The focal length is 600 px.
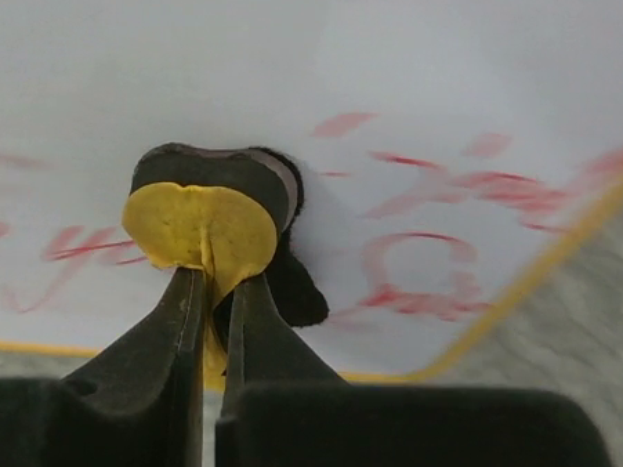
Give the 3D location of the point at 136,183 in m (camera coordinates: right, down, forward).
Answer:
(-0.037, -0.010, 0.121)

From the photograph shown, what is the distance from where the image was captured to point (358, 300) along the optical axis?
170mm

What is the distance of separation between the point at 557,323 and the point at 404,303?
110 mm

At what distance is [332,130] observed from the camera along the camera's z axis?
125 millimetres

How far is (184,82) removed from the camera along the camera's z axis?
11.5cm

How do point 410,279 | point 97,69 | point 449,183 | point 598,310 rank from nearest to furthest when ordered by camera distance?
point 97,69 < point 449,183 < point 410,279 < point 598,310

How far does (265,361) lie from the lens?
8.5 centimetres

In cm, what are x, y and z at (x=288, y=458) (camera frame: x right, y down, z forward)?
(-0.1, 1.1, 3.1)

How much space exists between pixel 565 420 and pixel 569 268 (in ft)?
0.754

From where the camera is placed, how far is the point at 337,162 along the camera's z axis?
0.131 meters

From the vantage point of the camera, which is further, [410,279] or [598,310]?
[598,310]

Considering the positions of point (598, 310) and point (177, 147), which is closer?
point (177, 147)

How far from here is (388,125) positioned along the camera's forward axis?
0.124 m

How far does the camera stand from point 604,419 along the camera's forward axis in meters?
0.263

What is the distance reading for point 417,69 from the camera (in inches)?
4.53

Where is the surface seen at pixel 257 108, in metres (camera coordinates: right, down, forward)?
(-0.011, -0.025, 0.120)

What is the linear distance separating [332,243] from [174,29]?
68 millimetres

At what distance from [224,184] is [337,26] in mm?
37

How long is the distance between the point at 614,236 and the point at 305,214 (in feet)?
0.516

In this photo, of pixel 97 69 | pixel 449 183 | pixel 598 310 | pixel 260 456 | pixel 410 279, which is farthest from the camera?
pixel 598 310

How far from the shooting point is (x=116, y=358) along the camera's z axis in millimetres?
83

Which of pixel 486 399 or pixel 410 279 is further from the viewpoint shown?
pixel 410 279

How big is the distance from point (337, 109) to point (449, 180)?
0.104 ft
